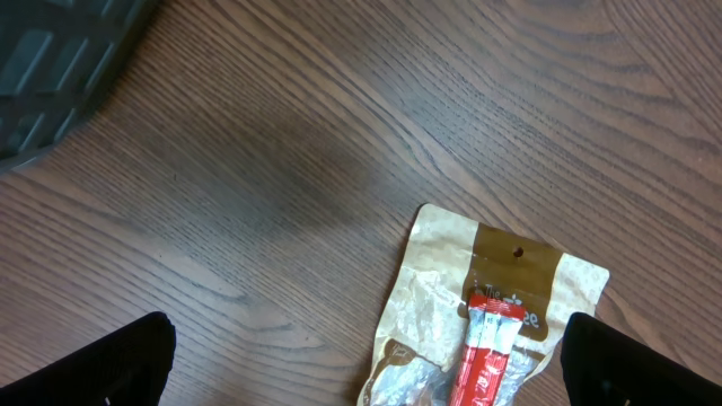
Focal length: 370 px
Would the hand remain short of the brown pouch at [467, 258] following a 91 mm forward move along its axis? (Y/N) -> Y
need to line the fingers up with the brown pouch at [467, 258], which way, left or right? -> Right
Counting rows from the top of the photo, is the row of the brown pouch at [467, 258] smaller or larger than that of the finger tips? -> Smaller
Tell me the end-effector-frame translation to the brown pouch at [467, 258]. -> Right 72 mm, down 71 mm, forward 137 mm
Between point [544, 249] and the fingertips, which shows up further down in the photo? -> The fingertips
